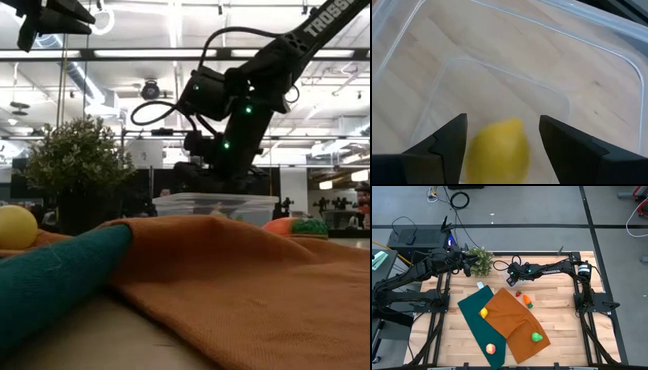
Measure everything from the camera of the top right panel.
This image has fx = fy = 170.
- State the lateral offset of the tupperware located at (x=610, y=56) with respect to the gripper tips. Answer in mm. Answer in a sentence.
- Laterally, the tupperware located at (x=610, y=56) lies away from the gripper tips by 121 mm right.
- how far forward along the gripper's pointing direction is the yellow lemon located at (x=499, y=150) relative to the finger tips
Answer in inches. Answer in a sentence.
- The approach-axis offset between the TCP and the yellow lemon located at (x=499, y=150) is 0.4 in.
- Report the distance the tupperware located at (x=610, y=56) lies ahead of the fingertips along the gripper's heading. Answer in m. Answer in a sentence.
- Along the gripper's pointing direction, the tupperware located at (x=610, y=56) lies ahead of the fingertips by 0.081 m.
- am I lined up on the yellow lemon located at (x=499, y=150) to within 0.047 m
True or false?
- true
